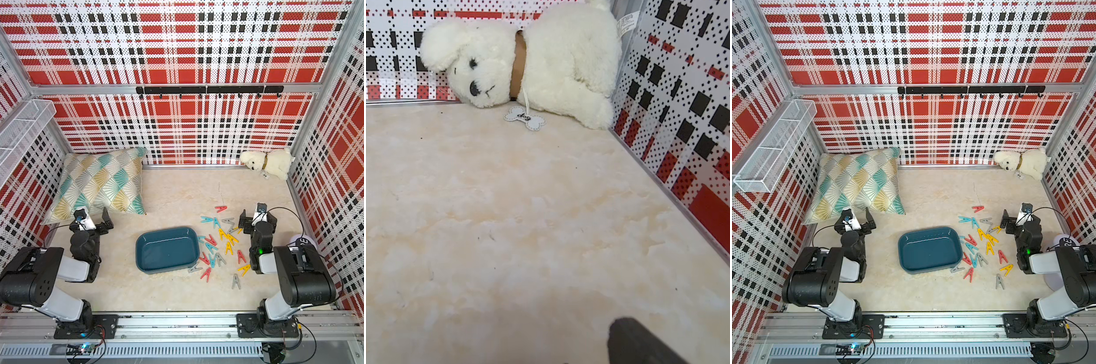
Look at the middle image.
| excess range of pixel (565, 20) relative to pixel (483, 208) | 12.4 cm |
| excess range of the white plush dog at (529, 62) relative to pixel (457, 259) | 17.0 cm |
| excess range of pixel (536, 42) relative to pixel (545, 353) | 20.1 cm |
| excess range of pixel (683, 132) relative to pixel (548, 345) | 21.8 cm |
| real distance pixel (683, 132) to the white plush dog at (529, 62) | 20.9 cm |
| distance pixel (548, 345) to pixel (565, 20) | 36.4 cm |
